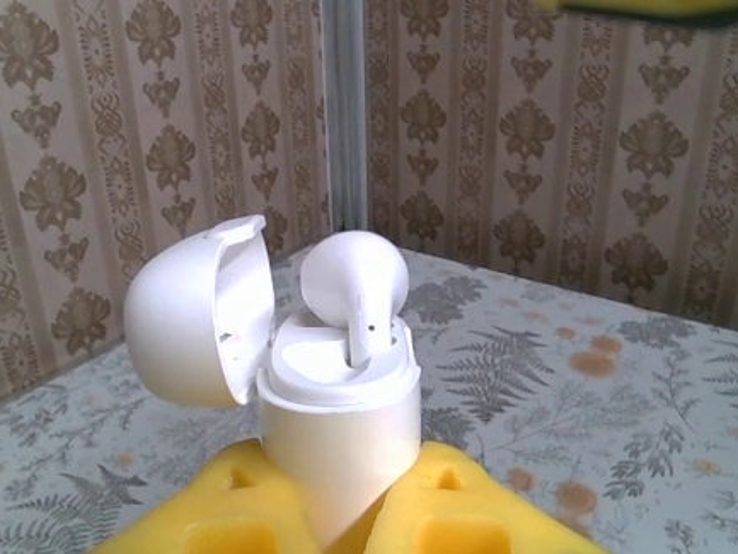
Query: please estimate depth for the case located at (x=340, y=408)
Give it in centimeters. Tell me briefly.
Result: Somewhere near 7.6 centimeters.
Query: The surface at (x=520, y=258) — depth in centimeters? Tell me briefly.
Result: It's roughly 85.3 centimeters from the lens.
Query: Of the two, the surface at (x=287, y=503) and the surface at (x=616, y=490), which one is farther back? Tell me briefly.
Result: The surface at (x=616, y=490) is more distant.
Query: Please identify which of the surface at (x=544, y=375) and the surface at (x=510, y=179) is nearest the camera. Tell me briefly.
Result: The surface at (x=544, y=375) sits closer.
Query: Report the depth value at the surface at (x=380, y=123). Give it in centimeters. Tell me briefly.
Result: 90.3 centimeters from the camera.
